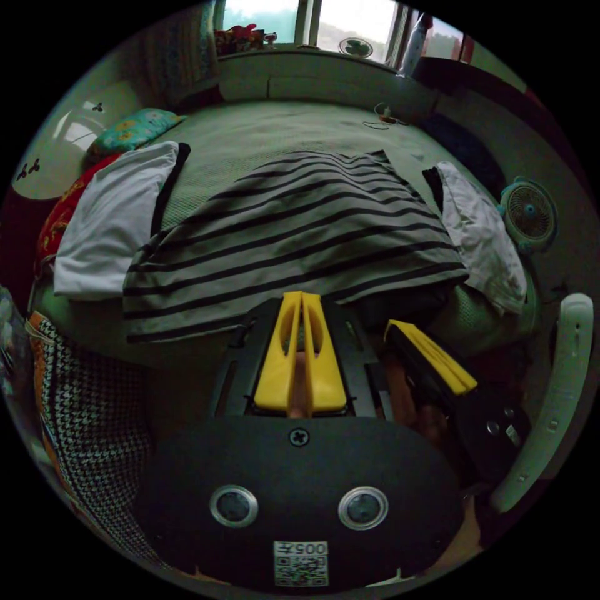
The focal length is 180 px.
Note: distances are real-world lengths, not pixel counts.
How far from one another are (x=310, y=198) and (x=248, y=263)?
161mm

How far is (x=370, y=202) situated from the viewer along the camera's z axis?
0.876ft

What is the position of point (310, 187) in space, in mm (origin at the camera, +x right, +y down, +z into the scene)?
(14, -217, 281)

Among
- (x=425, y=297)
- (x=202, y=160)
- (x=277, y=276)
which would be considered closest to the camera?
(x=425, y=297)

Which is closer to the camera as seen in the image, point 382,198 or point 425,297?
point 425,297

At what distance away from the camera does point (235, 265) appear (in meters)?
0.27

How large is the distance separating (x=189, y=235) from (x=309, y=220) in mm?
222

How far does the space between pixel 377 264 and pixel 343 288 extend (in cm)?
6.2

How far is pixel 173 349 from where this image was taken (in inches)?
9.85

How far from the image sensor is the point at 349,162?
377mm

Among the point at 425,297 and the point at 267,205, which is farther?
the point at 267,205

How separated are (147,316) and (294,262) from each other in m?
0.29

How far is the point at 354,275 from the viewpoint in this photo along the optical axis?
247 mm

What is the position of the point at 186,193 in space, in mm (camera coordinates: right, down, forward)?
(-294, -281, 330)

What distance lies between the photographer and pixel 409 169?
41.9 centimetres

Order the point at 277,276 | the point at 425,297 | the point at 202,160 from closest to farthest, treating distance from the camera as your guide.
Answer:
the point at 425,297, the point at 277,276, the point at 202,160

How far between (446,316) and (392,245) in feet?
0.59

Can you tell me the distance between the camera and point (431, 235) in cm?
23.8

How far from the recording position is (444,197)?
32.5cm

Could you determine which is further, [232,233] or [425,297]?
[232,233]

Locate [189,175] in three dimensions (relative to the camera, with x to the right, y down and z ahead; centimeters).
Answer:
(-32.4, -37.0, 35.4)

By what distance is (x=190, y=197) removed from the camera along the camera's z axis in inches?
12.86

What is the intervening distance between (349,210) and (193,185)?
402 mm
